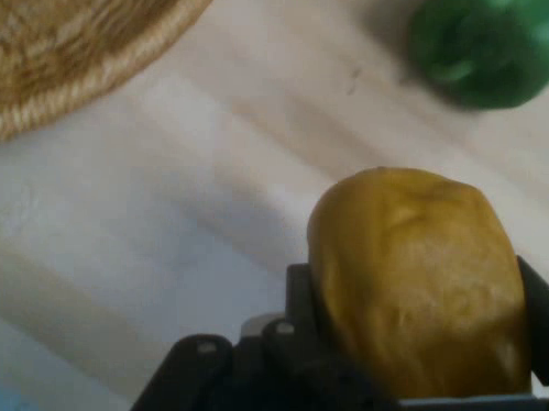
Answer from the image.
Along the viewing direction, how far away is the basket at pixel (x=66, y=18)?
roughly 252 mm

